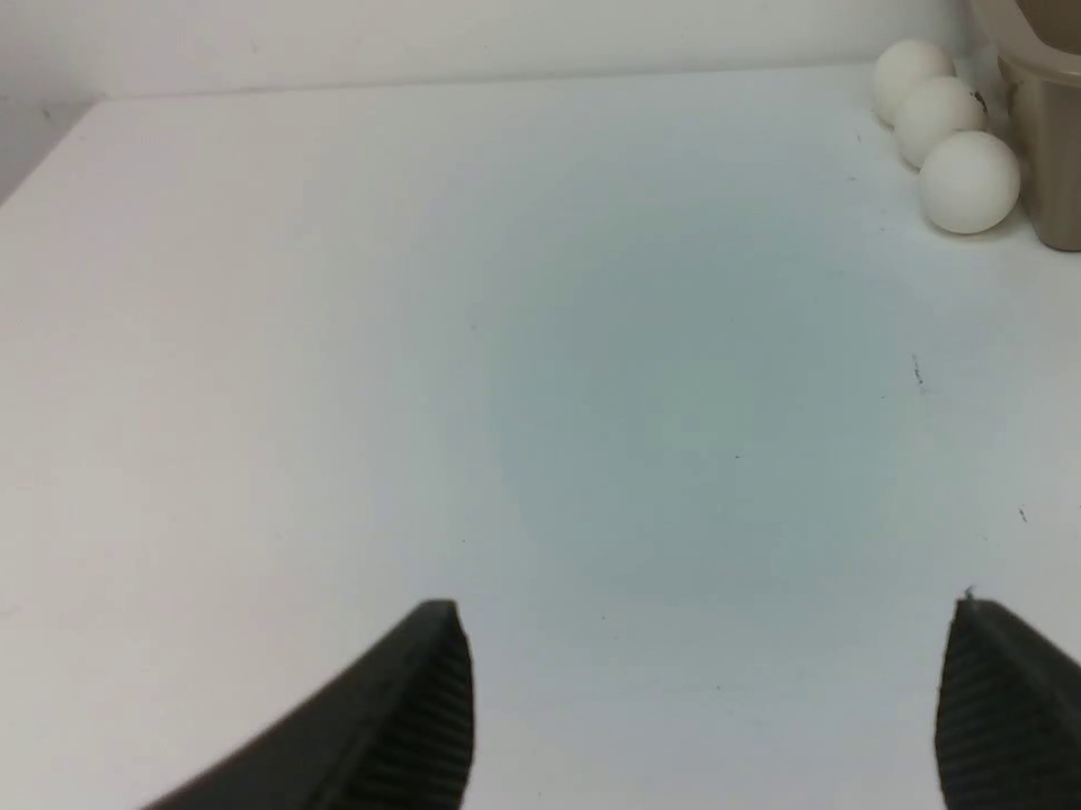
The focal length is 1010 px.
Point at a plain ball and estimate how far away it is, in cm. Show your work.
Pixel: (968, 176)
Edges: (969, 132), (969, 233)
Apparent size = 233 − 132 = 101 px
Physical size ≈ 4.2 cm
Depth = focal length × physical size ÷ apparent size = 1010 × 4.2 ÷ 101 = 42.0 cm
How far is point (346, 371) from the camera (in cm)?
38.9
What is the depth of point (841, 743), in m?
0.266
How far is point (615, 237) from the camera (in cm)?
45.5
